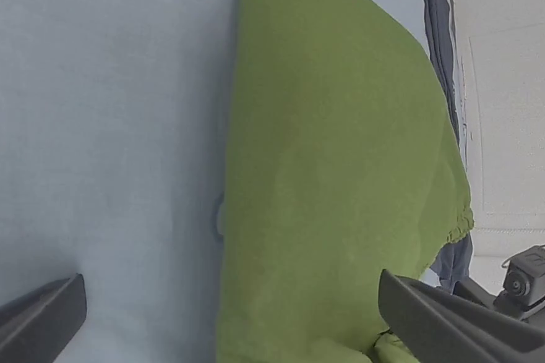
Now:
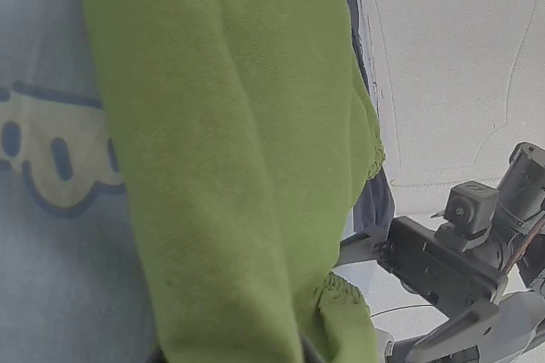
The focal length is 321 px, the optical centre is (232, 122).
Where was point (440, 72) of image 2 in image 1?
[530, 116]
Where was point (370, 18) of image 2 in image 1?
[463, 57]
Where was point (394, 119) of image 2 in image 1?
[481, 159]
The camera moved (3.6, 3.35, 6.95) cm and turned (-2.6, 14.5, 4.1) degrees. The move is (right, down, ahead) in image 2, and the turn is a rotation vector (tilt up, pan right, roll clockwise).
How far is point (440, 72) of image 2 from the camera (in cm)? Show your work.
Same point in image 1: (530, 116)
Lens distortion: too large to triangulate
Depth by eye ≈ 74.2 cm
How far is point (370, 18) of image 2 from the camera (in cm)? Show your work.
Same point in image 1: (463, 57)
Lens distortion: too large to triangulate
Depth by eye ≈ 84.5 cm
